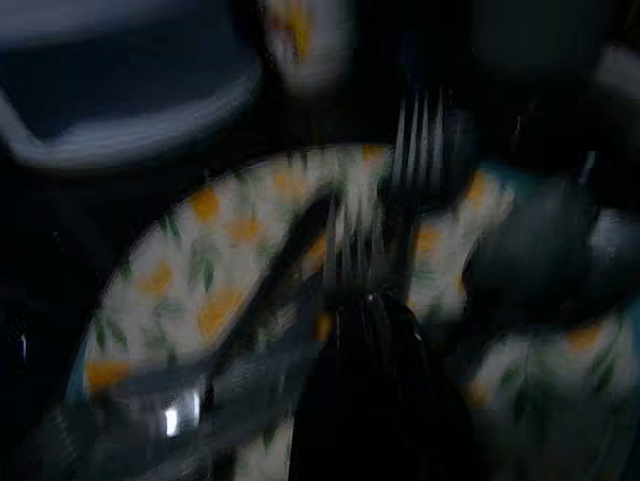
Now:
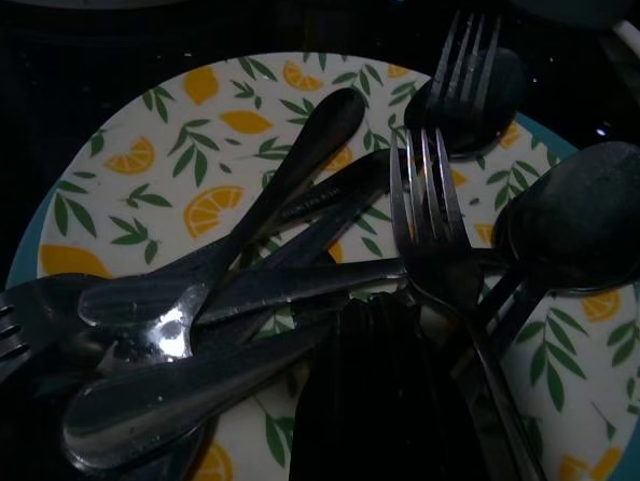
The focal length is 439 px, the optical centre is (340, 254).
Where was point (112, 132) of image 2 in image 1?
[138, 259]
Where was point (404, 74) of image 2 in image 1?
[377, 155]
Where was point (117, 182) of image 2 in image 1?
[144, 299]
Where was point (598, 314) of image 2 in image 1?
[575, 343]
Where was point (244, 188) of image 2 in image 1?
[244, 286]
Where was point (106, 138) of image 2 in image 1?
[132, 266]
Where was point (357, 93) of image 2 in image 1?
[335, 182]
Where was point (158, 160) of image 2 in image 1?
[175, 274]
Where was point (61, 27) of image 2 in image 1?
[105, 178]
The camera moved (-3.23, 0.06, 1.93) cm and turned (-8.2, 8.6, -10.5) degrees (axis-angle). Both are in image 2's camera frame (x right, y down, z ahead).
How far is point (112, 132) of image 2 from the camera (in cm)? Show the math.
Match in image 1: (138, 259)
Lens distortion: small
With the camera's turn undone = (138, 259) rotated by (8.2, -8.6, 10.5) degrees = (57, 146)
Shift in x = 57 - 112 = -55 px
Pixels from centre = 57 - 340 = -283 px
Depth = (focal length * move right - pixels from centre * move ahead) / shift = (439 * (-3.23) - (-283) * 1.93) / (-55) = (-1417.97 - (-546.19)) / (-55) = -871.78 / (-55) = 15.9 cm
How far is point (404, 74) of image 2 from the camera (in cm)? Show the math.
Match in image 1: (377, 155)
Lens distortion: small
With the camera's turn undone = (377, 155) rotated by (8.2, -8.6, 10.5) degrees = (335, 90)
Shift in x = 335 - 404 = -69 px
Pixels from centre = 335 - 340 = -5 px
Depth = (focal length * move right - pixels from centre * move ahead) / shift = (439 * (-3.23) - (-5) * 1.93) / (-69) = (-1417.97 - (-9.65)) / (-69) = -1408.32 / (-69) = 20.4 cm
